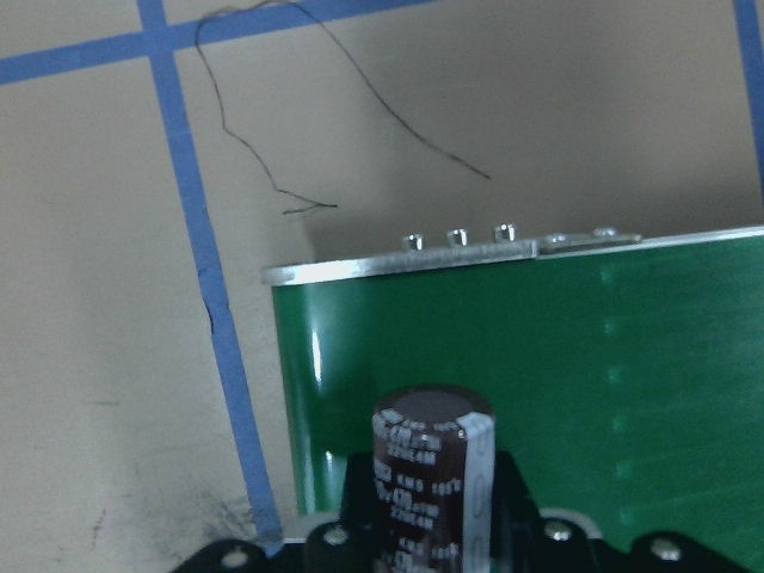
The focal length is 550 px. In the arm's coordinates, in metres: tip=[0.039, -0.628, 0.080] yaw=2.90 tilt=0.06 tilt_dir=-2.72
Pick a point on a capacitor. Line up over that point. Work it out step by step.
Capacitor: at (433, 430)
Spot straight below the gripper: (428, 486)
Error right in the image ≈ -0.002 m
Error up in the image ≈ 0.026 m
Image right, in the arm's axes = (cos(yaw), sin(yaw)) = (cos(2.90), sin(2.90)) = (-0.971, 0.239)
Image up, in the arm's axes = (-sin(yaw), cos(yaw)) = (-0.239, -0.971)
Move = error right · image right + error up · image up = -0.002 · (-0.971, 0.239) + 0.026 · (-0.239, -0.971) = (-0.004, -0.026) m
New position = tip + move = (0.039, -0.628) + (-0.004, -0.026) = (0.035, -0.654) m
Distance to move = √((-0.004)² + (-0.026)²) = 0.026 m
Lined up before moving (within 0.02 m)? 0.026 ≥ 0.02, so no
